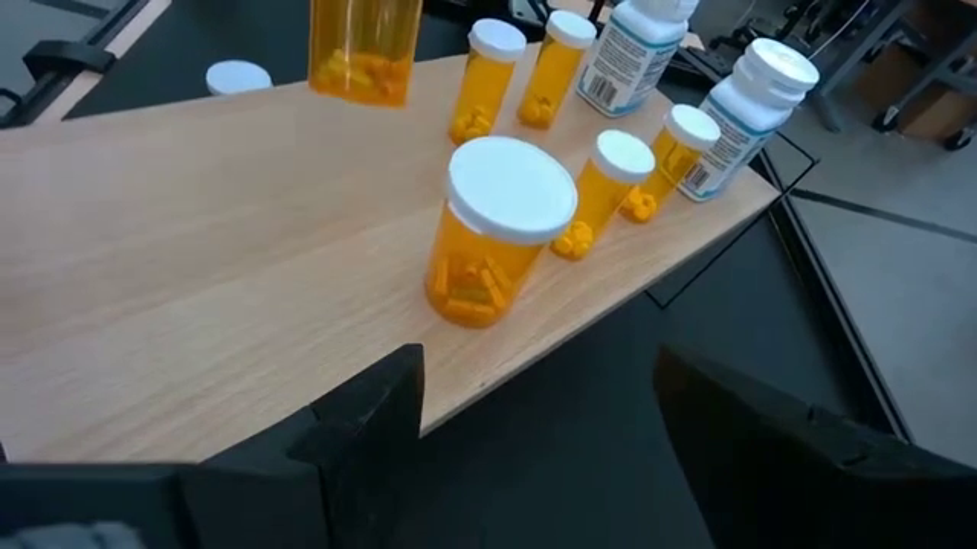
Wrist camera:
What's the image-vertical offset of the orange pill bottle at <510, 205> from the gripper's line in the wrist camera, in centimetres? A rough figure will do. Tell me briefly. 2 cm up in the wrist view.
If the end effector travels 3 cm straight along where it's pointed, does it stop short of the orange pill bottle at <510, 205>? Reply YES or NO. YES
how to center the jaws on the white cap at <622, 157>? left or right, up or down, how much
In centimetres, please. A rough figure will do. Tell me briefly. It needs 4 cm right and 3 cm up.
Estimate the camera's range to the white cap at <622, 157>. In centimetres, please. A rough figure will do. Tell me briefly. I'd say 20 cm.
